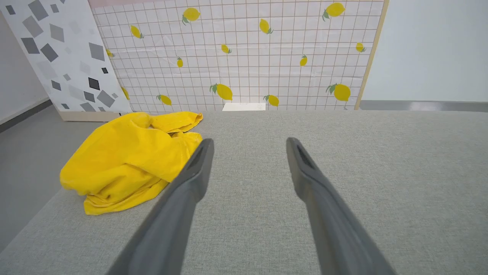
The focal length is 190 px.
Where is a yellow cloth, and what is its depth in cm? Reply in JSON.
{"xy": [129, 159], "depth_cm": 23.4}
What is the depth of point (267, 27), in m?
0.789
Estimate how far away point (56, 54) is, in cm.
93.5
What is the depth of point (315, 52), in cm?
82.5
